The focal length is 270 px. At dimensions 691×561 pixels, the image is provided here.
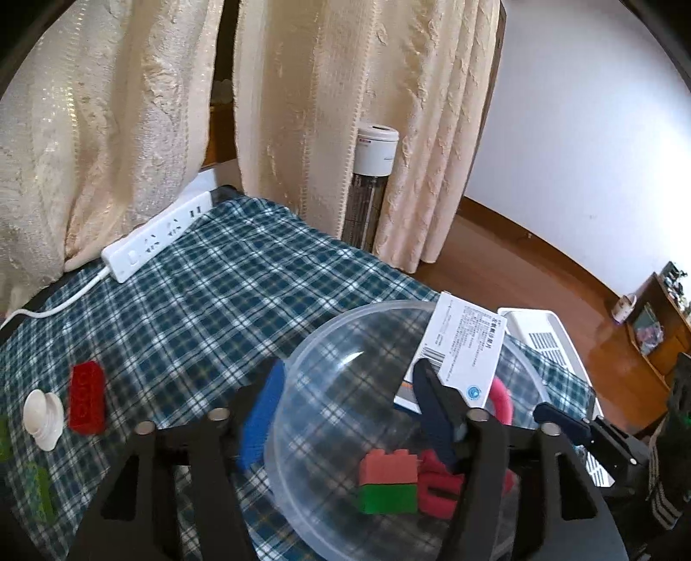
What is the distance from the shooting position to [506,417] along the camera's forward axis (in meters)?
0.166

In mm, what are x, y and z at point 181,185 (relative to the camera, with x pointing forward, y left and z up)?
(279, 216, 140)

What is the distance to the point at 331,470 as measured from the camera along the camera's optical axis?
0.505 ft

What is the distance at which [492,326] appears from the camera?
0.618 ft

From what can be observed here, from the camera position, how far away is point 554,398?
19.7 centimetres

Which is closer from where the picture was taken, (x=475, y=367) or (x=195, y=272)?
(x=475, y=367)

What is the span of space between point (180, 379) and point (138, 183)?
0.696 ft

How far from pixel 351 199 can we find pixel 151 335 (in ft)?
1.520

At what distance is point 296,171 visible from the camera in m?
0.449

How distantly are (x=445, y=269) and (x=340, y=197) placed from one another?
4.164ft

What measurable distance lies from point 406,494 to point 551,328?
1.785 ft

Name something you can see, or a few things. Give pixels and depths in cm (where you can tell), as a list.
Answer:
- green brick (39, 492)
- orange-and-green brick (388, 480): 12.6 cm
- red brick (87, 398)
- white medicine box (464, 353): 18.0 cm
- clear plastic bowl (302, 371)
- white plug (43, 416)

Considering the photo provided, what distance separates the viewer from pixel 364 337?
235 millimetres

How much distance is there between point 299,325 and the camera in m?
0.239

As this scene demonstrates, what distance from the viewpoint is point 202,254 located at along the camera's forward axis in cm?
29.2

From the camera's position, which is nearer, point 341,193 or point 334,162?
point 334,162

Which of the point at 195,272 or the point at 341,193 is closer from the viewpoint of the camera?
the point at 195,272

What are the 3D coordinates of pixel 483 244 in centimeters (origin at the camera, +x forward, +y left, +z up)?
(192.8, -110.7, 38.9)
